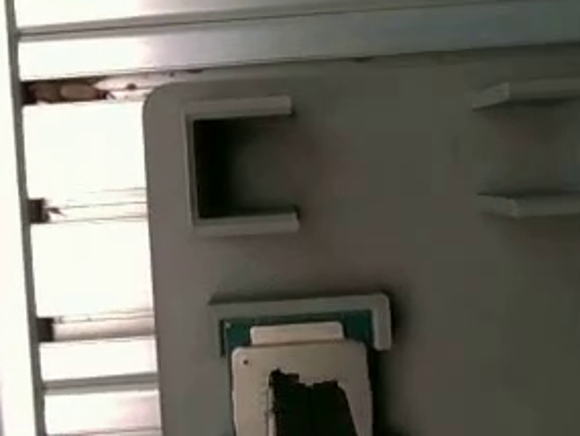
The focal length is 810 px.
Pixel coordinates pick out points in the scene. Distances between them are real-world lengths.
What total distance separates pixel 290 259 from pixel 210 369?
44mm

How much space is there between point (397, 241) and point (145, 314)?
0.088 metres

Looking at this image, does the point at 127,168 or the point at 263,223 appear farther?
the point at 127,168

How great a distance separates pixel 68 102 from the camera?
26.9cm

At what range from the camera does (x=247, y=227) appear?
226 millimetres

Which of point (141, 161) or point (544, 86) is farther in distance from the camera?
point (141, 161)

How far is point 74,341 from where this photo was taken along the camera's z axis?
0.273m

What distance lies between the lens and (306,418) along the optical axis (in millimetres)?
148

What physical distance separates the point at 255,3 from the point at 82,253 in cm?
10.1

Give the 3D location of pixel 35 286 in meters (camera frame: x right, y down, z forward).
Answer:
(-0.085, 0.023, 0.271)

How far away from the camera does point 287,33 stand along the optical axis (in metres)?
0.265

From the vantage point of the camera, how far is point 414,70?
0.858 feet

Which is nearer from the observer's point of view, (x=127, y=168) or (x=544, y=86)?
(x=544, y=86)

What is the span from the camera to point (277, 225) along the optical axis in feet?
0.739

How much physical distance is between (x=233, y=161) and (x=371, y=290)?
0.201 feet

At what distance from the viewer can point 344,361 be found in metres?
0.252

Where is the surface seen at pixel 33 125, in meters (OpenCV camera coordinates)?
(-0.086, -0.031, 0.265)

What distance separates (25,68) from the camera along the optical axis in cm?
26.3

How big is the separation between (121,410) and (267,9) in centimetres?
14.2

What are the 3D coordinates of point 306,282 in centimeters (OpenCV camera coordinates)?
(0.5, 2.0, 26.6)

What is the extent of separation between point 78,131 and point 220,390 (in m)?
0.097
